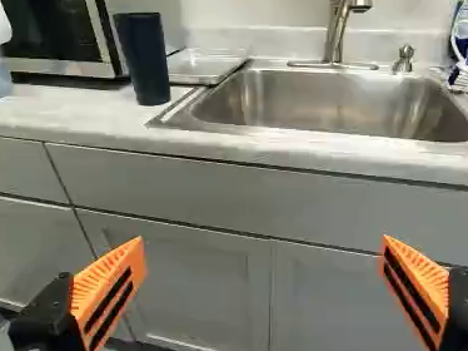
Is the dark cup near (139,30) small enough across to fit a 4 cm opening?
No

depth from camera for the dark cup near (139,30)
51.7 cm

